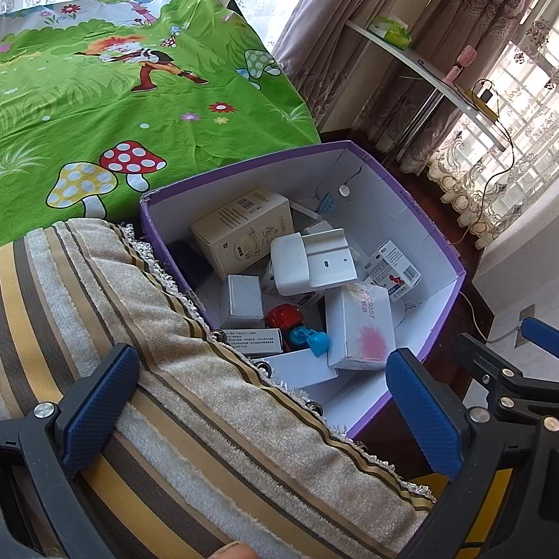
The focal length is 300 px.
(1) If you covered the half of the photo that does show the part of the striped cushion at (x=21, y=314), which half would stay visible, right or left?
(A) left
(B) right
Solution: B
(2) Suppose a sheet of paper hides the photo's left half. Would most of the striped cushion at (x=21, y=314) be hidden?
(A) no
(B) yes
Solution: B
